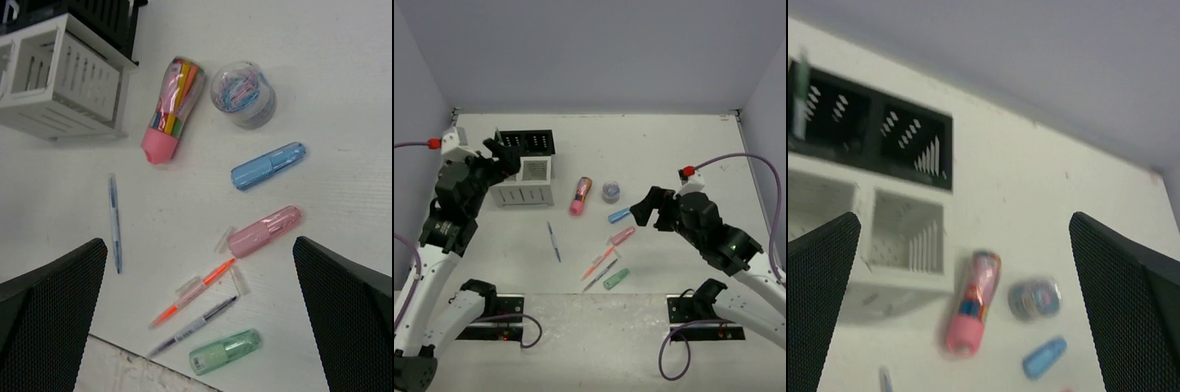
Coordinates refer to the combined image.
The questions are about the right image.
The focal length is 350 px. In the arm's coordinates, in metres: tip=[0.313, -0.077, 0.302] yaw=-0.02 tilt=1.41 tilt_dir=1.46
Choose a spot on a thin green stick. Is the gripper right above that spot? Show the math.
Thin green stick: at (799, 101)
Where the gripper would land: (822, 330)
Offset right in the image: about -0.085 m
Offset up in the image: about 0.194 m
Image right, in the arm's axes = (cos(yaw), sin(yaw)) = (cos(-0.02), sin(-0.02)) = (1.000, -0.020)
Image up, in the arm's axes = (-sin(yaw), cos(yaw)) = (0.020, 1.000)
Move = offset right * image right + offset up * image up = -0.085 * (1.000, -0.020) + 0.194 * (0.020, 1.000) = (-0.081, 0.196) m
Target = tip + move = (0.313, -0.077) + (-0.081, 0.196) = (0.232, 0.119) m
Length of the move = sqrt((-0.081)^2 + 0.196^2) = 0.212 m
Lined up (within 0.02 m)? 0.212 >= 0.02, so no
